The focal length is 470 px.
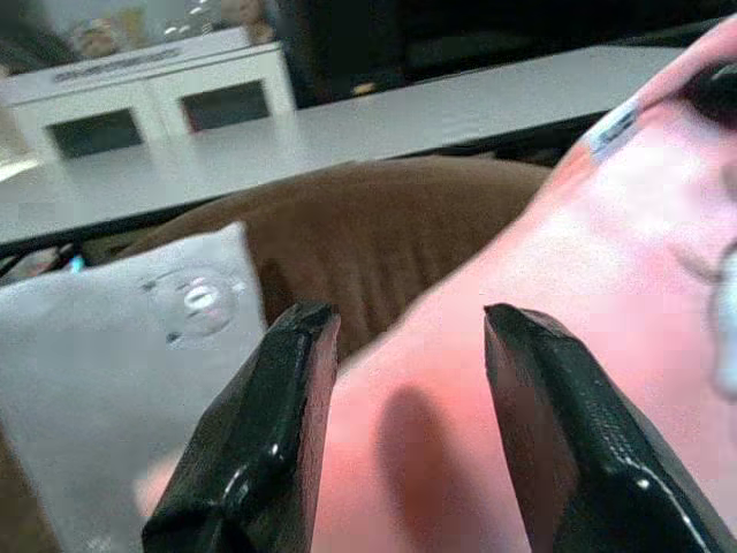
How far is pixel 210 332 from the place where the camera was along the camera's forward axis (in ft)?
1.477

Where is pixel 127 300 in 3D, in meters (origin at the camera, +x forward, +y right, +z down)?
(0.427, -0.226, 0.020)

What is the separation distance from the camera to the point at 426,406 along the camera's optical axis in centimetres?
11.6

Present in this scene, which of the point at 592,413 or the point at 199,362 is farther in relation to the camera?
the point at 199,362

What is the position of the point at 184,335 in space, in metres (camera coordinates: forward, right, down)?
(0.437, -0.177, 0.054)

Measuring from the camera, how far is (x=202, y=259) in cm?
47.6

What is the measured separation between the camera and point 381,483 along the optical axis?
0.108m

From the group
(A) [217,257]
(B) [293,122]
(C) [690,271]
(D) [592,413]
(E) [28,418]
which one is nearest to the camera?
(D) [592,413]

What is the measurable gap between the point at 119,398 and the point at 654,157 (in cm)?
42.4

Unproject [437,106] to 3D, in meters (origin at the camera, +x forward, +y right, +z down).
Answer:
(0.937, 0.126, -0.343)

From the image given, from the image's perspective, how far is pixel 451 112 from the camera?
87.8 cm

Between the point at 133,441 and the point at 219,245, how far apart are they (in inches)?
8.01

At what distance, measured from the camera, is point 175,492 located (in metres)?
0.060

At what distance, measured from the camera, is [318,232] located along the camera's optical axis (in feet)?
1.951

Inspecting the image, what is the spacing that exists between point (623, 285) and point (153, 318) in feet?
1.312

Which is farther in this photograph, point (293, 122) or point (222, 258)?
point (293, 122)

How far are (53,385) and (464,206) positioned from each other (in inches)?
18.04

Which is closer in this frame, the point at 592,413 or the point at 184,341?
the point at 592,413

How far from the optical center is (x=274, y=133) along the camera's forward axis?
39.18 inches

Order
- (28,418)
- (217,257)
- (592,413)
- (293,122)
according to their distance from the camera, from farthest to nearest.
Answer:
1. (293,122)
2. (217,257)
3. (28,418)
4. (592,413)

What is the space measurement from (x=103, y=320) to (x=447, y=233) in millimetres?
379

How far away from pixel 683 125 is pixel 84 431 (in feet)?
1.526

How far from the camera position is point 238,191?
0.657 meters
